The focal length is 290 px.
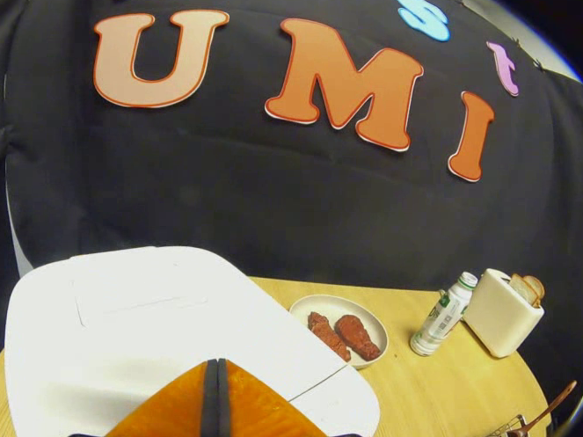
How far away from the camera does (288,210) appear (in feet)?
2.214

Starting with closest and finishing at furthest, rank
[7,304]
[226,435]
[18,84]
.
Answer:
[226,435]
[18,84]
[7,304]

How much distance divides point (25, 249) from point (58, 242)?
0.129 meters

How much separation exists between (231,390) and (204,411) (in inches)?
0.83

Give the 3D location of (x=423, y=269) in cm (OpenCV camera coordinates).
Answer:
(42.3, 16.0, 80.4)

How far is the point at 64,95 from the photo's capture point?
48.9 centimetres

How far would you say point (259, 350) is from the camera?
19.3 centimetres

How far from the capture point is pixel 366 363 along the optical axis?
15.08 inches

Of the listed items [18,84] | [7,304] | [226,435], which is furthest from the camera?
[7,304]

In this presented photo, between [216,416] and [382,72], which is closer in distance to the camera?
[216,416]

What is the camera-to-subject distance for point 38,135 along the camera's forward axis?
1.616 feet

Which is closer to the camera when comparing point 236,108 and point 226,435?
point 226,435

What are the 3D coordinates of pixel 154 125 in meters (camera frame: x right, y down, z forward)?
(-0.293, -0.252, 0.555)

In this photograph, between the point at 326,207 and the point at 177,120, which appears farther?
the point at 326,207

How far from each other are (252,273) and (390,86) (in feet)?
2.166

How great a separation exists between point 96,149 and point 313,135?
1.711ft

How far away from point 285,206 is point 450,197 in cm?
49.2

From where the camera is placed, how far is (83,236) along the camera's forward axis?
0.647 meters

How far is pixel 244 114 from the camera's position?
57.8 cm

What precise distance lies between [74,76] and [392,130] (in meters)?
0.812

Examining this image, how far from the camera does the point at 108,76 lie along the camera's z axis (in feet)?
1.598

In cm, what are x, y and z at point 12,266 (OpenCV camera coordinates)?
(-84.5, 14.5, 53.6)

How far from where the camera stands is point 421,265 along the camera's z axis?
0.797 meters
